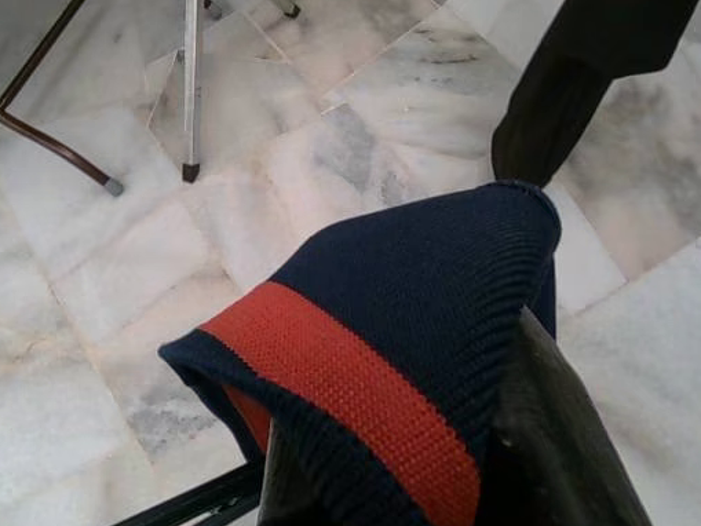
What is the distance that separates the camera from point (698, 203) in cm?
88.8

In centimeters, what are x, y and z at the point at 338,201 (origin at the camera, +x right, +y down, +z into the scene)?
(-2.1, -9.8, 89.8)

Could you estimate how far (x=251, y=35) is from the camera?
1.063 metres

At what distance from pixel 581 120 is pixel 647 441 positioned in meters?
0.421

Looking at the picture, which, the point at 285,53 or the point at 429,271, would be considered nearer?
the point at 429,271

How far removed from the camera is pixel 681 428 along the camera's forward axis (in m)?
0.747

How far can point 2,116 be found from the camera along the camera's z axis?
32.93 inches

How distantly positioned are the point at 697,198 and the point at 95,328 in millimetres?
945

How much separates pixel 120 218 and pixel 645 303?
81.2 cm

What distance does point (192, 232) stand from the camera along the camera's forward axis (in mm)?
880

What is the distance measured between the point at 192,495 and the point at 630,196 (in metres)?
0.930

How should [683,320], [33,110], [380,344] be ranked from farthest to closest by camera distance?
[33,110]
[683,320]
[380,344]

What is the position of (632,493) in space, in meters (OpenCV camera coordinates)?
(0.035, 0.029, 0.071)

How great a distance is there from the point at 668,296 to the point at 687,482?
25.2cm

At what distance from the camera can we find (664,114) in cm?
96.0

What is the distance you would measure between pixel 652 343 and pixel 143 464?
0.722 metres

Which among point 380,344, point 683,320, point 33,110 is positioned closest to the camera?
point 380,344

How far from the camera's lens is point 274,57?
103.7cm

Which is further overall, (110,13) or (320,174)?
(110,13)

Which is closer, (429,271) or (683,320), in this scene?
(429,271)

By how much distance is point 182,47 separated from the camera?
41.37 inches

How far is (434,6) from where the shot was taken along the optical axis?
42.74 inches

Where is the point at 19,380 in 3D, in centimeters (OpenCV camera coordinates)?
(-48.8, 17.4, 79.5)
